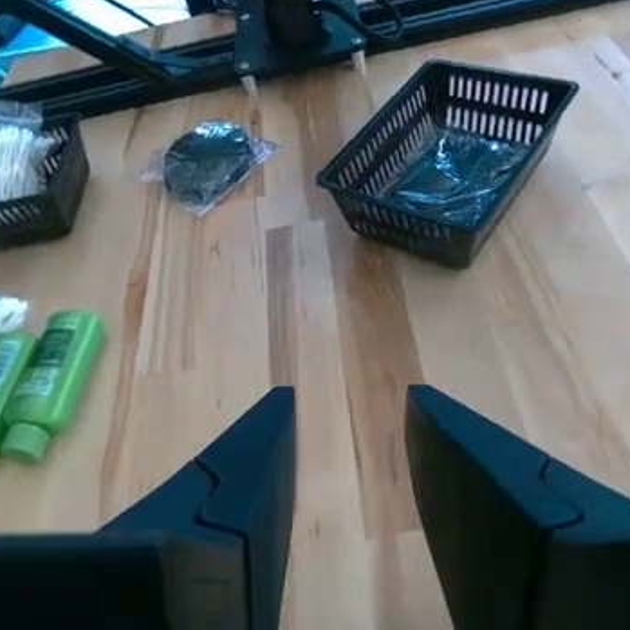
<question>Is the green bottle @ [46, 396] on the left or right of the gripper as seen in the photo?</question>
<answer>Left!</answer>
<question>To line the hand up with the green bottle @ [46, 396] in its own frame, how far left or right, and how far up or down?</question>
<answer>The alignment correction needed for the green bottle @ [46, 396] in gripper coordinates is 16.2 centimeters to the left and 11.3 centimeters down.</answer>
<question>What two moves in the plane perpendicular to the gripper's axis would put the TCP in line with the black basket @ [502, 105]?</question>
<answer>Go 13.1 centimeters to the right and 4.3 centimeters up.</answer>
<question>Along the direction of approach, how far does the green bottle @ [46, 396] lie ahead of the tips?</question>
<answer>It's 20.4 centimeters.</answer>
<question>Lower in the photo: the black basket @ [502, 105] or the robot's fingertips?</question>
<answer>In the photo, the robot's fingertips appear lower than the black basket @ [502, 105].</answer>
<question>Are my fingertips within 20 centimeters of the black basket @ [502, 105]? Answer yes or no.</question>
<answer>No</answer>
